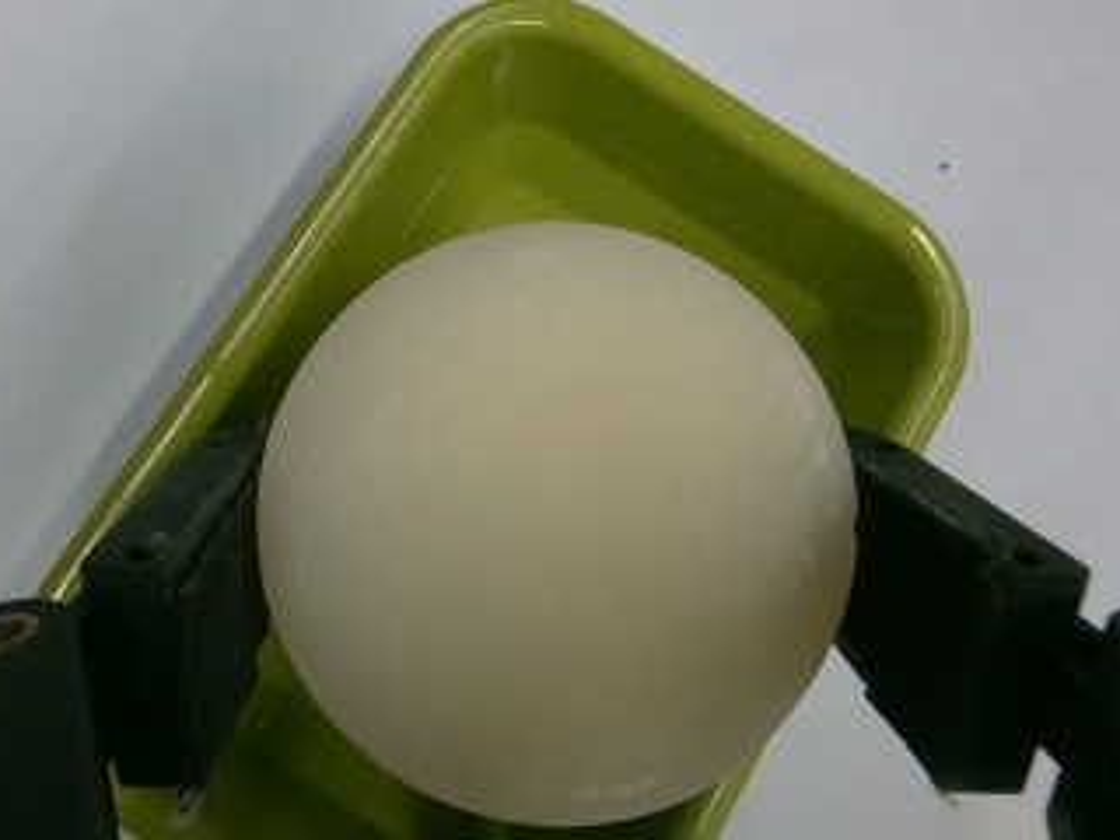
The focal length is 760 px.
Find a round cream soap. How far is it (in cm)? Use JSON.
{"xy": [558, 502], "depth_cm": 7.4}
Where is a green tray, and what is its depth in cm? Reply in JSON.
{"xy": [540, 120], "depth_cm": 13.1}
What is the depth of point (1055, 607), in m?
0.07
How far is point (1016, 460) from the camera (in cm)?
14.8
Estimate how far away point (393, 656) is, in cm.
7.5
